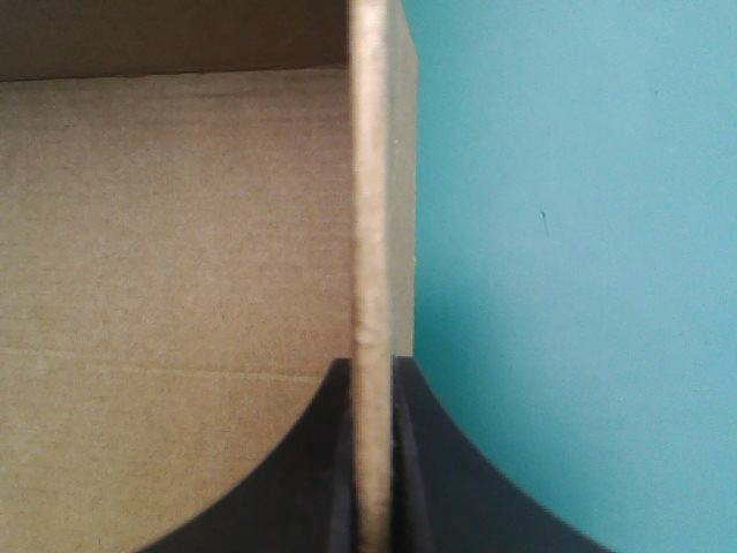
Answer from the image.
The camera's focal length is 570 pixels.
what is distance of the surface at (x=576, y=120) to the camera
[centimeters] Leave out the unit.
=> 30.6
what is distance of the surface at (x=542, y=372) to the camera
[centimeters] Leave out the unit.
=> 27.3
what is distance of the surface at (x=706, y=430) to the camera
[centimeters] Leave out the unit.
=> 24.9
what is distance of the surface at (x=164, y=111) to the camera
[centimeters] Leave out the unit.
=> 17.7
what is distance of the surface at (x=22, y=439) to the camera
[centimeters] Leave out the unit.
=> 18.9
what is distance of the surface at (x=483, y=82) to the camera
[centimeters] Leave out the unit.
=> 32.7
